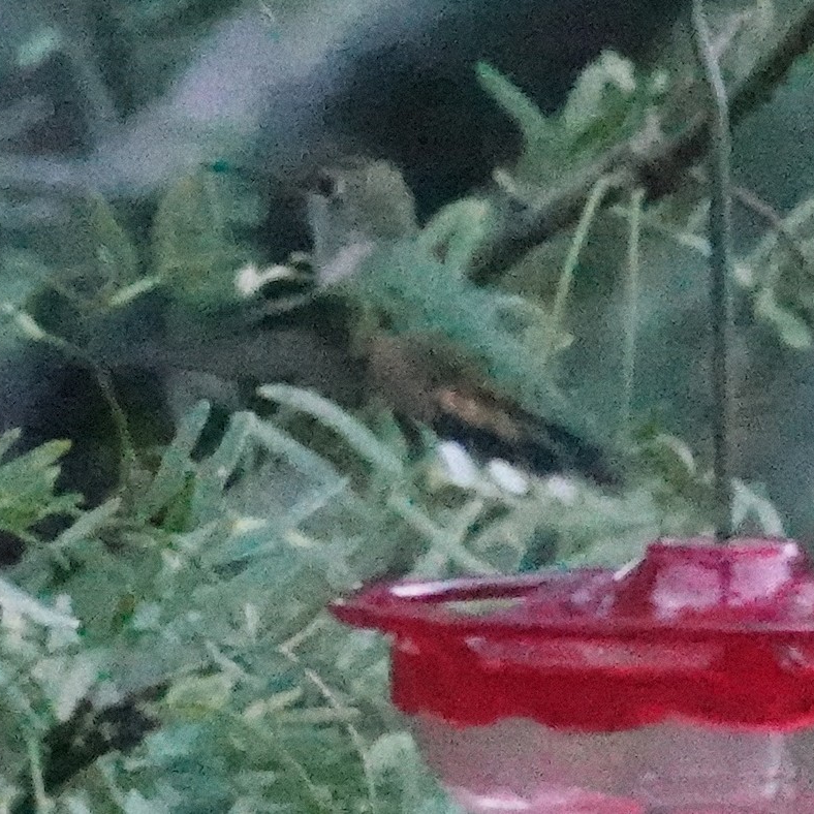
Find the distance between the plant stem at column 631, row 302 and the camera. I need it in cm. 64.5
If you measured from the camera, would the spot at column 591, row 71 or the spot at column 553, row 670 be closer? spot at column 553, row 670
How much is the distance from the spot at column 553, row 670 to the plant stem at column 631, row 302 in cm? 22.6
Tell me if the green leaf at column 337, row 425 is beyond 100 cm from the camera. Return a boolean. false
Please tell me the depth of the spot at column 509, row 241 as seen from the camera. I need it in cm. 66.0
